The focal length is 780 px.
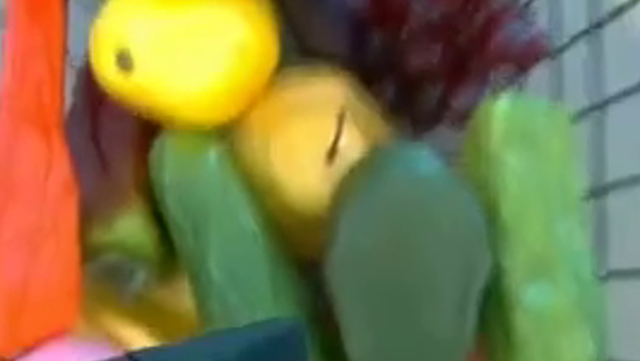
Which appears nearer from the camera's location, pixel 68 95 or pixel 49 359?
pixel 49 359

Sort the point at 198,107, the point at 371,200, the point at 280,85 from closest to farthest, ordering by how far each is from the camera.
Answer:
the point at 371,200
the point at 198,107
the point at 280,85

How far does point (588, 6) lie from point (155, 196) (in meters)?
0.224

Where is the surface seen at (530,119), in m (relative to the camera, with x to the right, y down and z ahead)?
(0.070, -0.020, 0.254)

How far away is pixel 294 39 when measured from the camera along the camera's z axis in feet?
0.959

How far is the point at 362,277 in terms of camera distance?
0.217m

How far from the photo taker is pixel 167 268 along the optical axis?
259mm

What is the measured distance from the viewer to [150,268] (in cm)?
25.6

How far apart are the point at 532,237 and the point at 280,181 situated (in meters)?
0.084

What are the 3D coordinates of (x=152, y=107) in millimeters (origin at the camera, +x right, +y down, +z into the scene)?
(-50, -22, 249)

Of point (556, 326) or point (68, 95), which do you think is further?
point (68, 95)

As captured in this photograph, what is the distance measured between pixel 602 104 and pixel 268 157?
0.565 ft

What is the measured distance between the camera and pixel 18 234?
0.778ft

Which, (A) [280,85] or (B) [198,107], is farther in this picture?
(A) [280,85]

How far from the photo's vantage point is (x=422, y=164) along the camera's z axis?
0.224 meters

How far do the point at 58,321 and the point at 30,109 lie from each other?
0.065m

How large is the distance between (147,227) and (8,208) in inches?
1.61

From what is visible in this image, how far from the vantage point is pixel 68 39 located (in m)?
0.266

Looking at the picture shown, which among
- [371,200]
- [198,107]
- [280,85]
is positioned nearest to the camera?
[371,200]

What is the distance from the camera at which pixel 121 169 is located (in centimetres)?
27.0

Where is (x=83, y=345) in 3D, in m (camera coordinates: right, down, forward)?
(-0.069, 0.049, 0.237)

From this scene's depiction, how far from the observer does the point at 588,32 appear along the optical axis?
0.359 m
